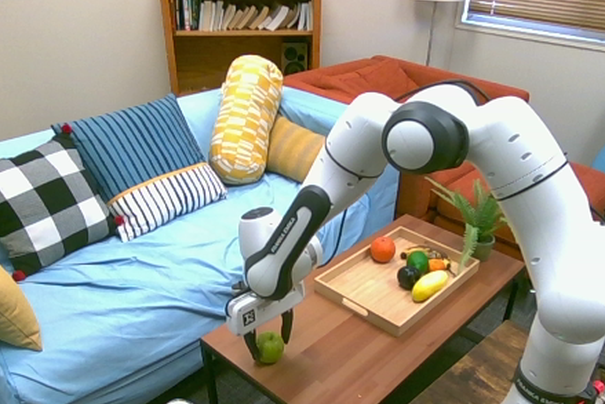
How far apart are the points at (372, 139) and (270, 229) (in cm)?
31.3
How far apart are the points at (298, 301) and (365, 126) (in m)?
0.513
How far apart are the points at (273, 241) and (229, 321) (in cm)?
26.7
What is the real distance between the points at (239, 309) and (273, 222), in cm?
19.8
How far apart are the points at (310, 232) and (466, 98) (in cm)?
32.3
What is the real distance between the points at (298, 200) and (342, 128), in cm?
13.9
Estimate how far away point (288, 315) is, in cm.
126.3
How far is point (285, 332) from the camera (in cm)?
128.2
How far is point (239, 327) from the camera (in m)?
1.157
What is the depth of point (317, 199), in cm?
91.2
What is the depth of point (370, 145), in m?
0.864
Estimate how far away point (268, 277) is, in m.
0.999
